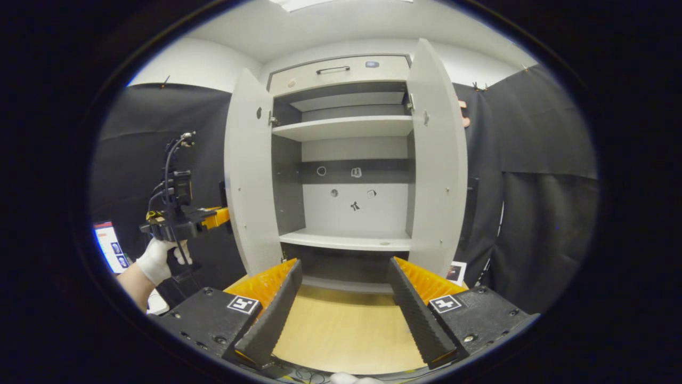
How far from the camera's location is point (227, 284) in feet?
3.04

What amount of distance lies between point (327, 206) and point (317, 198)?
72mm

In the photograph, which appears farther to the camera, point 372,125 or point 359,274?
point 359,274

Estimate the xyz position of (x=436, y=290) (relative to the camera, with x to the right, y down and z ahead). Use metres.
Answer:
(0.061, 0.069, 0.082)

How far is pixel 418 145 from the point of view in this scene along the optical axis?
418mm

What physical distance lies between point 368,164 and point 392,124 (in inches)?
13.10

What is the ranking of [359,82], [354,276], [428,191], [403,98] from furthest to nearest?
1. [354,276]
2. [403,98]
3. [359,82]
4. [428,191]

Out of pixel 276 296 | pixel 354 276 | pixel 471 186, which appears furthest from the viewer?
pixel 354 276

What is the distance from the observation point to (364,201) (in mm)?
859

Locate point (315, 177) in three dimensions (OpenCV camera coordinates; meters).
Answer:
(-0.138, -0.107, 0.876)

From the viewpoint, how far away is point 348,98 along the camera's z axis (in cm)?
60.5

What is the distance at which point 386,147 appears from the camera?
766 mm

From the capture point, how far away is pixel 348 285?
26.01 inches

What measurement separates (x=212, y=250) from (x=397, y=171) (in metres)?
1.32

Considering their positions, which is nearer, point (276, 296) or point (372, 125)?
point (276, 296)

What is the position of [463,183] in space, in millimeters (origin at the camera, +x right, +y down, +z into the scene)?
(171, -20, 197)

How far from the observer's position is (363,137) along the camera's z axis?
30.70 inches

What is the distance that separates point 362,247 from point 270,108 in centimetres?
64.6

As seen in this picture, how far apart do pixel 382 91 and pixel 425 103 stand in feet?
1.03

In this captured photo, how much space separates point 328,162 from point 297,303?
82.4 centimetres

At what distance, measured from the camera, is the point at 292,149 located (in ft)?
2.42

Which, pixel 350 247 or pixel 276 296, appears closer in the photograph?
pixel 276 296

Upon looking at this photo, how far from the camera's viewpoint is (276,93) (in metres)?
0.48
